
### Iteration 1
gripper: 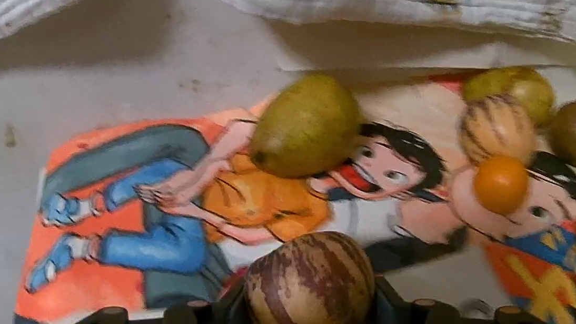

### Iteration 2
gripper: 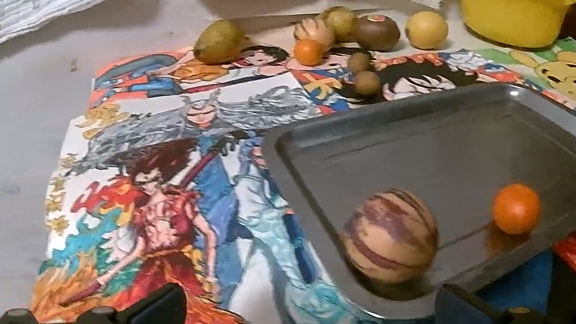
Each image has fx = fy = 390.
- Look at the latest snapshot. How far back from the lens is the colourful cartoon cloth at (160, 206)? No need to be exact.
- I'd say 265 mm.
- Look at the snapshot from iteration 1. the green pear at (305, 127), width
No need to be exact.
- Just about 55 mm.
